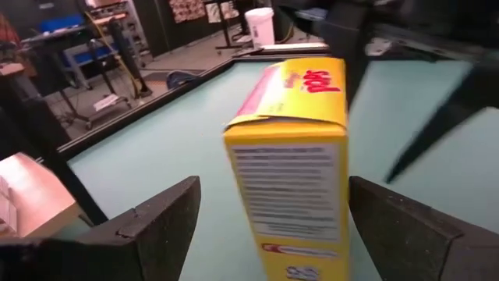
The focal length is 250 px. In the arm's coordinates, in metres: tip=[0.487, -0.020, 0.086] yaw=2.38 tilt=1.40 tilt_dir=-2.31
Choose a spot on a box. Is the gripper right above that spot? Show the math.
Box: pixel (286, 133)
Spot straight below the gripper: (274, 187)
Error right in the image ≈ 0.006 m
Error up in the image ≈ -0.016 m, after correcting for the viewing angle (in raw pixels, the point is above the landing spot)
Image right, in the arm's axes = (cos(yaw), sin(yaw)) = (cos(2.38), sin(2.38)) = (-0.724, 0.690)
Image up, in the arm's axes = (-sin(yaw), cos(yaw)) = (-0.690, -0.724)
Move = error right × image right + error up × image up = 0.006 × (-0.724, 0.690) + (-0.016) × (-0.690, -0.724) = (0.007, 0.016) m
New position = tip + move = (0.487, -0.020) + (0.007, 0.016) = (0.494, -0.004) m
Distance to move = √(0.007² + 0.016²) = 0.017 m
Lined up (within 0.02 m)? 0.017 < 0.02, so yes
